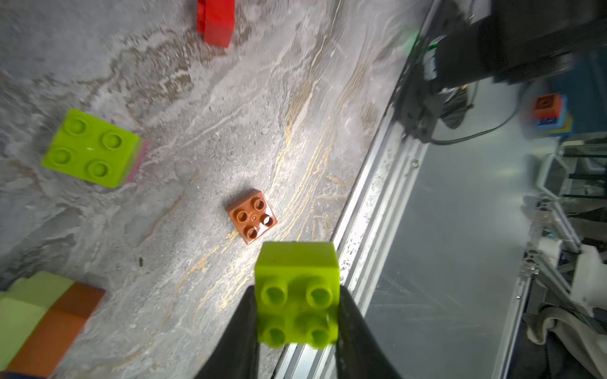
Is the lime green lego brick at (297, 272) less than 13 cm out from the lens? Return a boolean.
True
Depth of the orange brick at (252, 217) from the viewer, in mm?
It's 180 mm away.
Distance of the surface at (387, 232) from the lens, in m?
The camera is 0.283 m from the surface at (387, 232).
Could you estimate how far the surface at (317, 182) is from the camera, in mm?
Depth: 231 mm.
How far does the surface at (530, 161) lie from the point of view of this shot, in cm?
About 50.5 cm from the camera.
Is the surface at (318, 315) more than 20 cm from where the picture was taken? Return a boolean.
False
